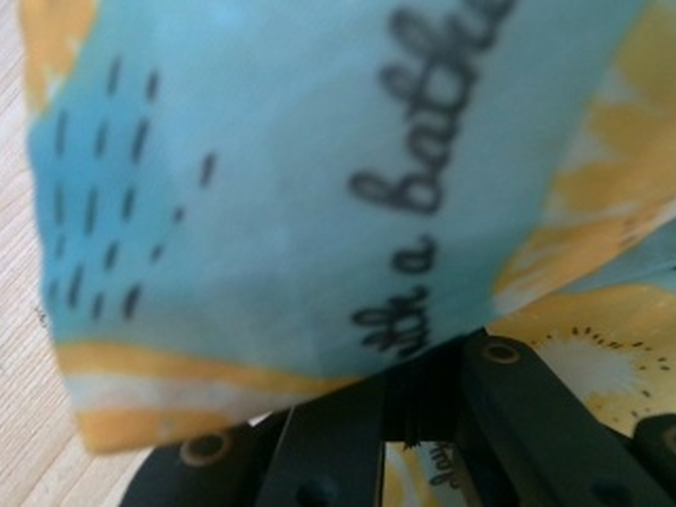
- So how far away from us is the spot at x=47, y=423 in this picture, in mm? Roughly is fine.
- 143 millimeters.
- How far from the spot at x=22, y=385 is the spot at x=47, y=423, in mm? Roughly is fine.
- 19 millimeters.
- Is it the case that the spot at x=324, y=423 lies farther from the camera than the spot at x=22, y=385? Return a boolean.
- False
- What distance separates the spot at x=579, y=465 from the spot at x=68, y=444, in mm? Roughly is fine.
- 142 millimeters.
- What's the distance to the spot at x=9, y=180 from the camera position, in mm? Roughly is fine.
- 190 millimeters.
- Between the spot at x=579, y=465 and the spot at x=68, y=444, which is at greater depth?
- The spot at x=68, y=444.
